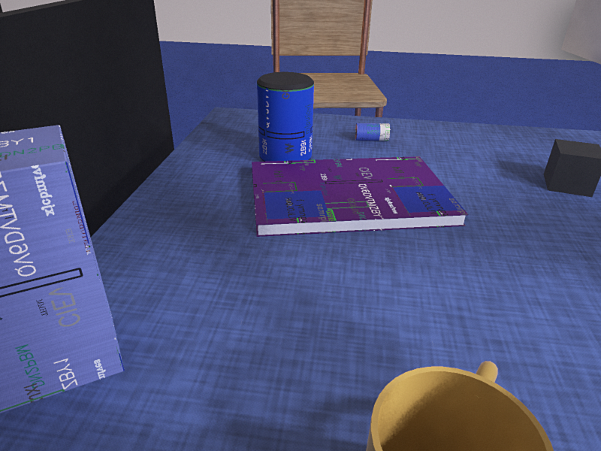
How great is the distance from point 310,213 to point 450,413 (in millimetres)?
277

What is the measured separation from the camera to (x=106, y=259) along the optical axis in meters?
0.437

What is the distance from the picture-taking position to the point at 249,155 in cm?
64.9

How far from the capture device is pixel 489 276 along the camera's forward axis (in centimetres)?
42.5

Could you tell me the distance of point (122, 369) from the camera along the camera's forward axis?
0.323 m

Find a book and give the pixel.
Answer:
(350, 196)

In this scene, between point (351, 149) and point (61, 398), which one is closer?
point (61, 398)

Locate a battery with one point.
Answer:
[372,131]

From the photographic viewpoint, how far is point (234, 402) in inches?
12.02

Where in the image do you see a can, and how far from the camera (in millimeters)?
[285, 116], 578 millimeters

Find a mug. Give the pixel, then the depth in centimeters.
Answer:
[452,414], 24.5 centimeters

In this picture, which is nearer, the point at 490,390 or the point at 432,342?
the point at 490,390

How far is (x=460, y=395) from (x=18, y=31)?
527 mm

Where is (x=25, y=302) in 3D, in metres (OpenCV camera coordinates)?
(-0.160, 0.045, 0.266)

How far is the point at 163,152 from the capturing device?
33.56 inches

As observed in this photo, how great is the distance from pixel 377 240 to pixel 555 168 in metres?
0.262

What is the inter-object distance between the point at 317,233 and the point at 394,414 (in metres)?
0.261

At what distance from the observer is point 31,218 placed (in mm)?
245

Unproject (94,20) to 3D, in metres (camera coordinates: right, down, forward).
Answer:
(-0.271, -0.269, 0.601)

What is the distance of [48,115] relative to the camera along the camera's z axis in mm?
528

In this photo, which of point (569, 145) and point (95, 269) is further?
point (569, 145)
